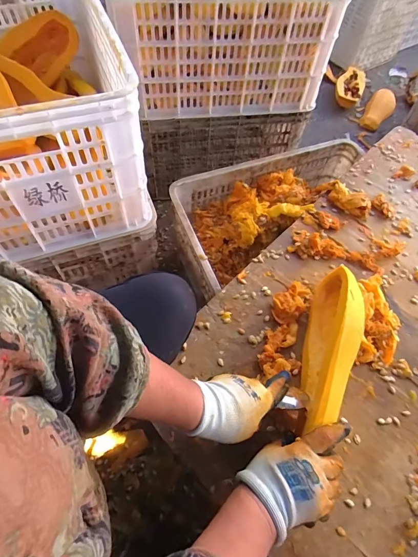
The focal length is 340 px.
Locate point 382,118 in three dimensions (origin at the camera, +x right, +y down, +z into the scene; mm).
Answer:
(692, -641, 1342)

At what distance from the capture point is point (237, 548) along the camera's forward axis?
1.063 feet

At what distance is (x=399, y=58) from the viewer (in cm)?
156.5

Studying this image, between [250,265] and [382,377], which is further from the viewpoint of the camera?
[250,265]

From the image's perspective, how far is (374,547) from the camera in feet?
1.44

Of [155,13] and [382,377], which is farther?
[155,13]

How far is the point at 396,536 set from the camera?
0.45 m

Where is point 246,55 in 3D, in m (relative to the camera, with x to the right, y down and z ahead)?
(0.084, -0.498, 0.750)

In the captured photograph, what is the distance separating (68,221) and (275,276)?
1.309ft

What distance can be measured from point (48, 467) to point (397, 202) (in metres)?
0.78

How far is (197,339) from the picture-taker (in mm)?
570

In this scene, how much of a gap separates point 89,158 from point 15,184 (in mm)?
118

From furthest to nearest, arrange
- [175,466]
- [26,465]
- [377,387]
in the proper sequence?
[175,466] → [377,387] → [26,465]

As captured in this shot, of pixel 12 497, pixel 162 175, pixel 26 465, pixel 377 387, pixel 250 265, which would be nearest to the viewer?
pixel 12 497

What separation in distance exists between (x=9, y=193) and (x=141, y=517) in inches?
26.69

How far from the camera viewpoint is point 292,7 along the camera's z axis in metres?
0.68

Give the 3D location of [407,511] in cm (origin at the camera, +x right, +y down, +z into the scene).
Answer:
(27.0, 31.7, 45.7)

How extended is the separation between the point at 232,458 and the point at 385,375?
281 millimetres

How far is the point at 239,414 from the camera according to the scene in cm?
41.5

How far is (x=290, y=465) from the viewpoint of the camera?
0.39m

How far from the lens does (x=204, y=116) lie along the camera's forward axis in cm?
87.5

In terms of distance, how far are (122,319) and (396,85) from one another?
5.630 ft

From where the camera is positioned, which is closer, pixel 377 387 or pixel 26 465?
pixel 26 465
